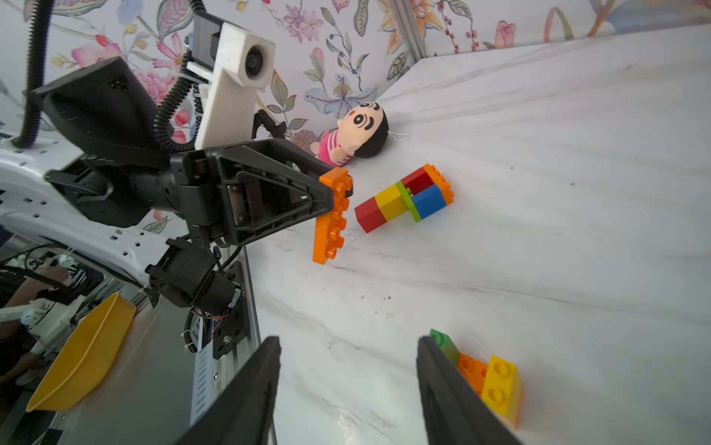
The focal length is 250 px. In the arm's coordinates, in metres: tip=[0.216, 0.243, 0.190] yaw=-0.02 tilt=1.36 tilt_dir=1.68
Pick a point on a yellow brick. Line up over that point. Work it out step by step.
Yellow brick: pixel (391, 203)
Going straight down, the gripper lands at: (465, 443)
Gap right in the image ≈ -0.014 m
Gap up in the image ≈ 0.255 m
Image right, in the arm's axes = (cos(yaw), sin(yaw)) = (cos(-0.02), sin(-0.02)) = (1.000, -0.020)
Image up, in the arm's axes = (-sin(yaw), cos(yaw)) = (0.020, 1.000)
Move = gap right · image right + gap up · image up = -0.014 · (1.000, -0.020) + 0.255 · (0.020, 1.000) = (-0.009, 0.255) m
Goal = tip + move = (0.216, 0.243) + (-0.009, 0.255) = (0.207, 0.498) m
Distance to move = √((-0.009)² + 0.255²) = 0.255 m
Lined up already (within 0.02 m)? 0.255 ≥ 0.02, so no
